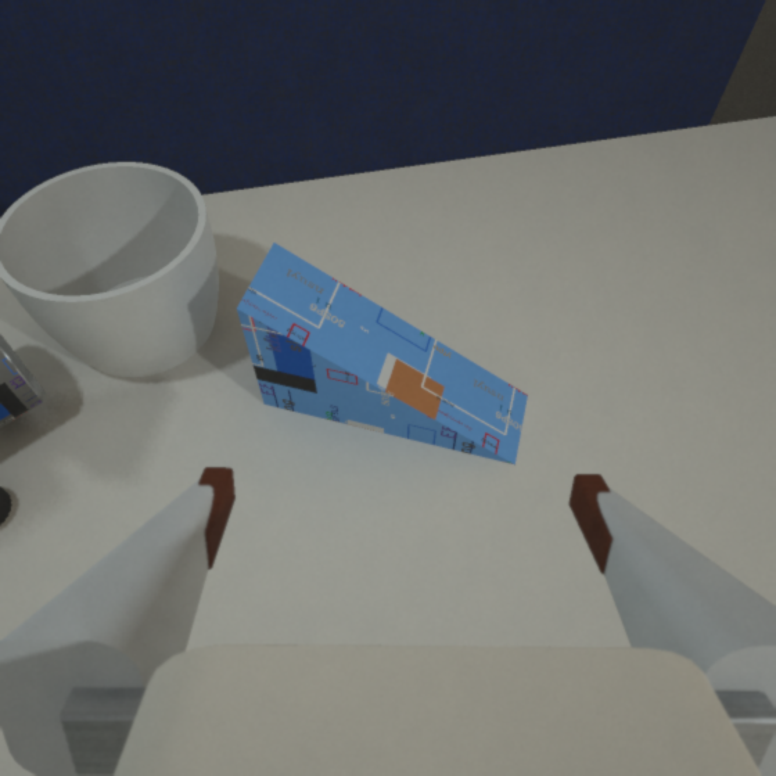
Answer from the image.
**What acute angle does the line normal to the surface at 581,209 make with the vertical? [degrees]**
0 degrees

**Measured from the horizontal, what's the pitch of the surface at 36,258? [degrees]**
85 degrees

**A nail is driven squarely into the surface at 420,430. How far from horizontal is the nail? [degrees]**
0 degrees

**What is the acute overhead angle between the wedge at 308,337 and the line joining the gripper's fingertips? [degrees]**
16 degrees

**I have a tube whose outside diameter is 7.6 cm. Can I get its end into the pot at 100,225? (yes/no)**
Yes

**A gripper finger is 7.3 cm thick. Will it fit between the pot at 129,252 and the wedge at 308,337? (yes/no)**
No

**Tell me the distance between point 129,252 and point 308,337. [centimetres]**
19.4 cm

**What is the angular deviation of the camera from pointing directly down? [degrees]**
35 degrees

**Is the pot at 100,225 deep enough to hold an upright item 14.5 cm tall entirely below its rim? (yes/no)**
No

